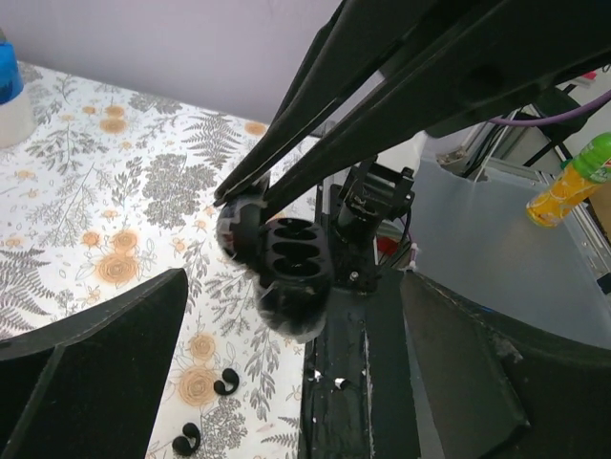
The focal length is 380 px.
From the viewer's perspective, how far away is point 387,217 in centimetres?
47.4

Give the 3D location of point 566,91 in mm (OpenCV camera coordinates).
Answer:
(1202, -633, 1655)

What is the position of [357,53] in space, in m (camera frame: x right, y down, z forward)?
(0.015, -0.044, 0.091)

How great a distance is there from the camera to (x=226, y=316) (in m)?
0.44

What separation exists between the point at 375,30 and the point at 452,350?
3.30 inches

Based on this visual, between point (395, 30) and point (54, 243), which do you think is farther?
point (54, 243)

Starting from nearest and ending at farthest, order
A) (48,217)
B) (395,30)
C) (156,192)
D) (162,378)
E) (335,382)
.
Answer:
(395,30) < (162,378) < (335,382) < (48,217) < (156,192)

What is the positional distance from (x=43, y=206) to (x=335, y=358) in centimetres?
41.2

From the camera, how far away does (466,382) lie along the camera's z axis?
0.304ft

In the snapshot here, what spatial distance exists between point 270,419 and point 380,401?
12.6 cm

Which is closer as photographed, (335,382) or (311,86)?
(311,86)

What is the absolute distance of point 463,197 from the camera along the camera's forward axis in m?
0.71

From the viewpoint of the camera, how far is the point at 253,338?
0.43 m

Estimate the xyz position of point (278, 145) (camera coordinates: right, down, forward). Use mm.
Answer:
(-6, -25, 108)

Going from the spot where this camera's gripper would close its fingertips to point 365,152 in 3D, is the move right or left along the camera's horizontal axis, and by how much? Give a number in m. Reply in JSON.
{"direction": "right", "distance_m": 0.019}

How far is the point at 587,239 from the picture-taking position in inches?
28.25

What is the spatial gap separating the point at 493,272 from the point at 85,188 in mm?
624

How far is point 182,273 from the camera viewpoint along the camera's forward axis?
0.15 metres

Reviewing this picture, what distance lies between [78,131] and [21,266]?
25.4cm

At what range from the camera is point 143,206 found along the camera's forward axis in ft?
1.68

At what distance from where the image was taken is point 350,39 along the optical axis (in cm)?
9.0

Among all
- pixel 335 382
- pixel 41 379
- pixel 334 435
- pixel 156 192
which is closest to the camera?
pixel 41 379

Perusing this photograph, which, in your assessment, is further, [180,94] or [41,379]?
[180,94]

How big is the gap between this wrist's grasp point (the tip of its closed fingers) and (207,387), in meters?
0.28

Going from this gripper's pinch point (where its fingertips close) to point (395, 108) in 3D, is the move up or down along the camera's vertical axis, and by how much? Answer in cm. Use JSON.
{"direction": "up", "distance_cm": 4.9}

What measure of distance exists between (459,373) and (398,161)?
0.37 m

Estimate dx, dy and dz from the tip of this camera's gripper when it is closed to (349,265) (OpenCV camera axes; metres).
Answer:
(0.074, 0.027, 0.374)
